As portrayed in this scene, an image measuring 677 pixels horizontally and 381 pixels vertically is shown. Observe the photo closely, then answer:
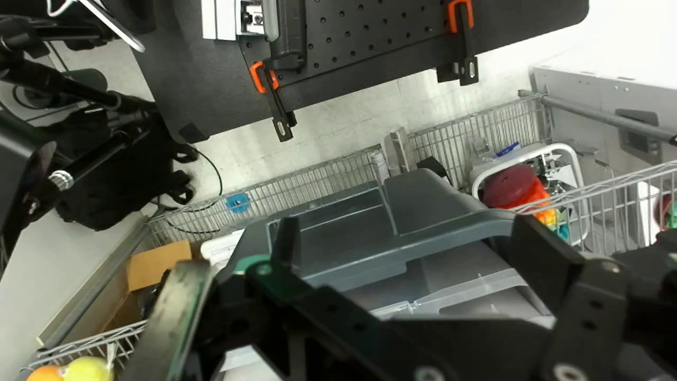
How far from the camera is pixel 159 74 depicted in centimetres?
52.7

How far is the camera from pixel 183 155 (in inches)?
51.87

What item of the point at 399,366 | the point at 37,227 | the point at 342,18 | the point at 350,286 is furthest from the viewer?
the point at 37,227

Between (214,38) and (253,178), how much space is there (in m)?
0.88

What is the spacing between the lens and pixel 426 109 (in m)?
1.27

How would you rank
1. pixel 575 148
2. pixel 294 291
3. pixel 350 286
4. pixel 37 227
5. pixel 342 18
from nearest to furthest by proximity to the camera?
pixel 294 291
pixel 350 286
pixel 342 18
pixel 37 227
pixel 575 148

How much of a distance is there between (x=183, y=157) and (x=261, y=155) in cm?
26.3

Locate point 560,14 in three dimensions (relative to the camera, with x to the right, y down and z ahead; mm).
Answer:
(295, -233, 514)

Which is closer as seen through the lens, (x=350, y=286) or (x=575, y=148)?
(x=350, y=286)

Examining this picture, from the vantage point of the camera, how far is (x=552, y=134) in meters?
1.21

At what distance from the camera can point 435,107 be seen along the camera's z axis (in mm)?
1271

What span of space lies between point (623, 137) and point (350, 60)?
0.78 m

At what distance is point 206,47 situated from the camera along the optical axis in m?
0.52

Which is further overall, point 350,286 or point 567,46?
point 567,46

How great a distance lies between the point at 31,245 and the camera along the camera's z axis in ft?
3.03

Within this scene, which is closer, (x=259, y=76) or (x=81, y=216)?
(x=259, y=76)

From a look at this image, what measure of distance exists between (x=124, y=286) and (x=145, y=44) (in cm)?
82.4

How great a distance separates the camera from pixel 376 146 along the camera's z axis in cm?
127.7

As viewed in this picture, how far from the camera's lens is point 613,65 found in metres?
0.98

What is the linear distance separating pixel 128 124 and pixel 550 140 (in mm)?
1198

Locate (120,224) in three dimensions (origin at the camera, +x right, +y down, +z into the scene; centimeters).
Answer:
(-70.9, 11.0, 127.0)

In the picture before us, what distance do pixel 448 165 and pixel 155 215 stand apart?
103.6cm

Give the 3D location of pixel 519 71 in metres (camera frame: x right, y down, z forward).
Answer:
(0.579, -0.381, 1.236)
